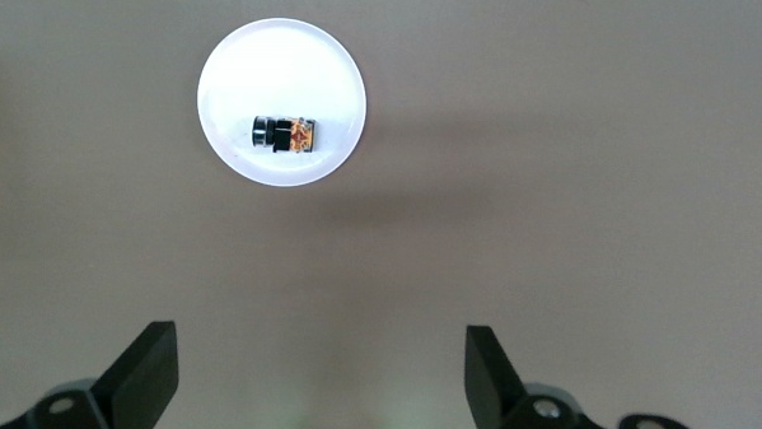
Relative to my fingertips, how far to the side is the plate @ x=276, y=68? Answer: 7.6 centimetres left
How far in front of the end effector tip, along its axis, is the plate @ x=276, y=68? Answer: 40.0 centimetres
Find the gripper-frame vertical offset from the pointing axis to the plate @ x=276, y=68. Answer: 11.5 centimetres up
